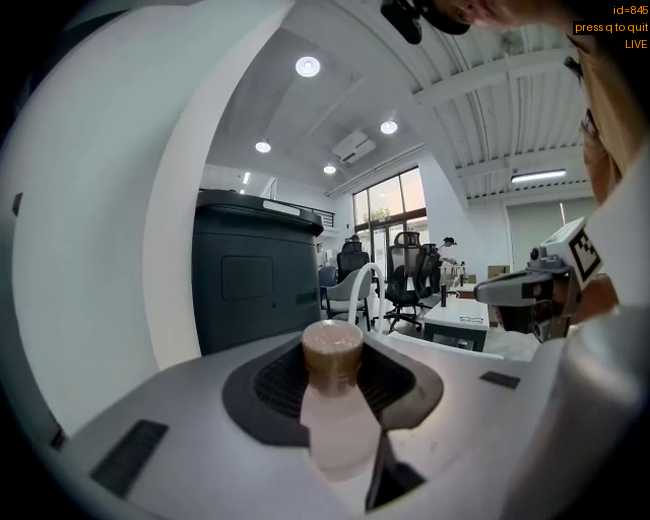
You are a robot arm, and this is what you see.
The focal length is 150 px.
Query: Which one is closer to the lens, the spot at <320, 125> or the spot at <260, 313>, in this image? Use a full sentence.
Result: Comparing the spot at <320, 125> and the spot at <260, 313>, the smaller distance from the camera belongs to the spot at <260, 313>.
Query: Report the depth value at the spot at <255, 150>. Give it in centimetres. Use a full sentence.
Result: Along the camera's viewing axis, the spot at <255, 150> is 395 cm out.
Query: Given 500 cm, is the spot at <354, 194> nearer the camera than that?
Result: No.
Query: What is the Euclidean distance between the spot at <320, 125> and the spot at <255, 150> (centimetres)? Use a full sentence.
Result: The distance separating the spot at <320, 125> and the spot at <255, 150> is roughly 213 cm.
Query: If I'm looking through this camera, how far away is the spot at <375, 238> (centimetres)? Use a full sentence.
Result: In this image, the depth of the spot at <375, 238> is roughly 564 cm.
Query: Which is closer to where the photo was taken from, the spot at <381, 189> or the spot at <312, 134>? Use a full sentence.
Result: Comparing how far the spot at <381, 189> and the spot at <312, 134> are from the camera, the nearer is the spot at <312, 134>.
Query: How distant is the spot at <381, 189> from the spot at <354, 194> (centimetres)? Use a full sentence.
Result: The spot at <354, 194> and the spot at <381, 189> are 122 cm apart.
